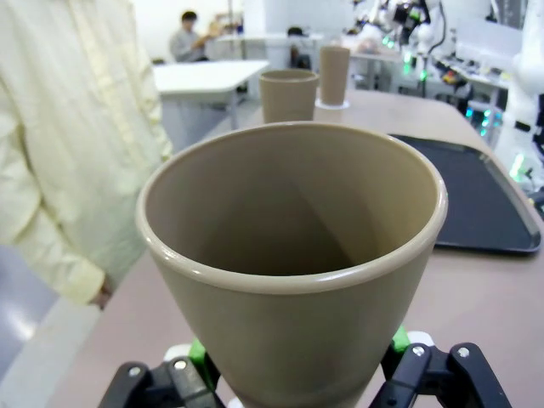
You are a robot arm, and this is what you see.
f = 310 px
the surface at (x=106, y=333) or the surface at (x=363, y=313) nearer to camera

surface at (x=363, y=313)

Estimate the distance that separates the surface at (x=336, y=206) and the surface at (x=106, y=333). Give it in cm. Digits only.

26.6

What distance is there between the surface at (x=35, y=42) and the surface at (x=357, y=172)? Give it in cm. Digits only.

51.9

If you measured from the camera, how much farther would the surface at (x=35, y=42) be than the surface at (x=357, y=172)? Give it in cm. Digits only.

21.8

